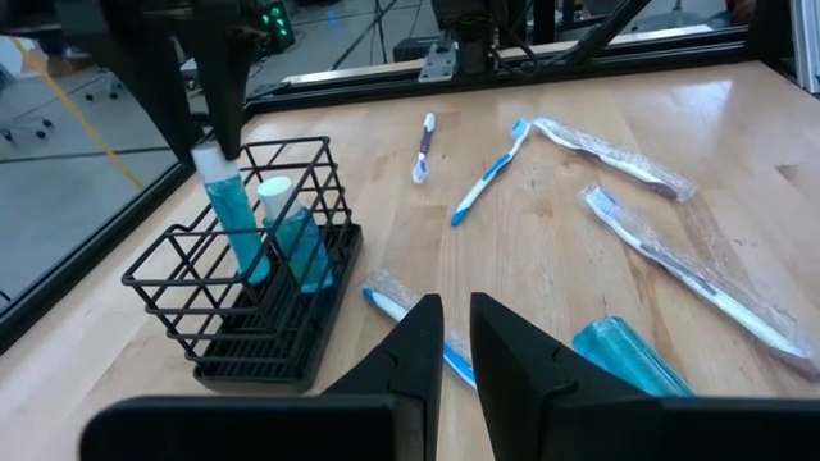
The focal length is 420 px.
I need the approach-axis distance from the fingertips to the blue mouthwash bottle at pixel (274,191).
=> 155 millimeters
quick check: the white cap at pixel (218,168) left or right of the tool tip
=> Left
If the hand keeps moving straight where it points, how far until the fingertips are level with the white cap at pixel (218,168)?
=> 140 millimeters
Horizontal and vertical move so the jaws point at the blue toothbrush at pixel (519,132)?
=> 107 millimeters right, 5 millimeters up
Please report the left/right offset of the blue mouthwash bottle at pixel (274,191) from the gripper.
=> 97 millimeters left
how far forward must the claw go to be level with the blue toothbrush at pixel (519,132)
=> 378 millimeters
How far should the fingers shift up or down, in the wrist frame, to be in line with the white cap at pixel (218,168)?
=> 10 millimeters up
